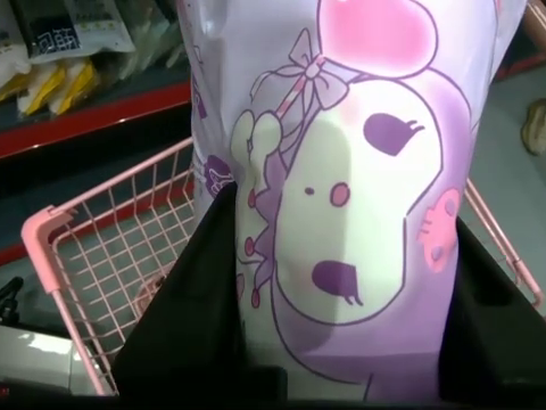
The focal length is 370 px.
Input: Is the surface at (115,29) further away from the camera than the surface at (51,181)? Write 1 for yes and 0 for no.
Output: 0
Input: Does the surface at (156,113) or the surface at (11,75) sit farther from the camera?
Output: surface at (156,113)
Input: does the surface at (112,41) sit further than 40 cm away from the lens
Write 1 for yes and 0 for no.
Output: 1
Input: 20 cm — is the surface at (11,88) closer than that to the camera? Write 1 for yes and 0 for no.
Output: 0
Input: What's the as-the-crow-flies distance from the surface at (156,113) to the surface at (112,41) in centimeters? Roughly is fine. Number only.
Output: 14
Input: Work out how far the surface at (69,41) is from the camera's viewpoint. Answer in centimeters. Roughly is fine. Number only.
Output: 58
